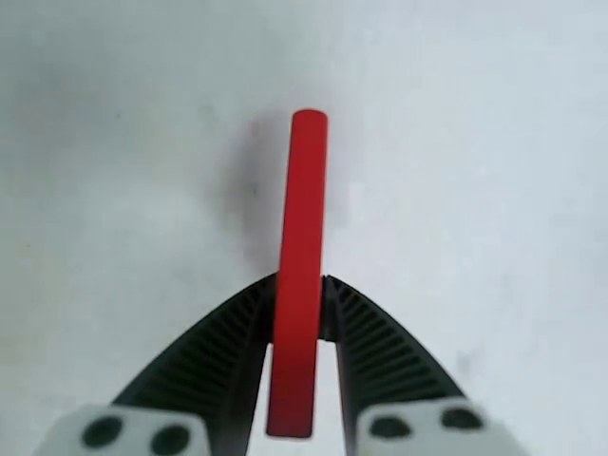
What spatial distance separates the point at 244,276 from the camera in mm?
170

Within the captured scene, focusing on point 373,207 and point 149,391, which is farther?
point 373,207

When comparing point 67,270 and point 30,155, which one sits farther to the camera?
point 67,270

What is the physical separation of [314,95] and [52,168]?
0.306 ft

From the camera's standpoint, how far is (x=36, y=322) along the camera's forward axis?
7.00 inches

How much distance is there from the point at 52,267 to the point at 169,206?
0.06m

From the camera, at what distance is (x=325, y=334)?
0.11 m

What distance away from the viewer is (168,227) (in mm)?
160

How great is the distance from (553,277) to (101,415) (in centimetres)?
17.2

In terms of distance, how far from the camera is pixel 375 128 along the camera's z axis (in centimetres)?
15.0

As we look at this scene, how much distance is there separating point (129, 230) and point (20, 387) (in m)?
0.10

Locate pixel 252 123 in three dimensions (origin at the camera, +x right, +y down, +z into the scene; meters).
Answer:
(-0.015, -0.033, 0.144)

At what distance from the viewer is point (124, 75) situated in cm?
13.6

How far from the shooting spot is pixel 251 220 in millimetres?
159

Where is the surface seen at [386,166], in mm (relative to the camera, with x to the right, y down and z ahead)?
(32, -20, 156)

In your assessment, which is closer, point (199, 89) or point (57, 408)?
point (199, 89)

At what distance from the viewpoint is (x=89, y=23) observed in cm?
12.8

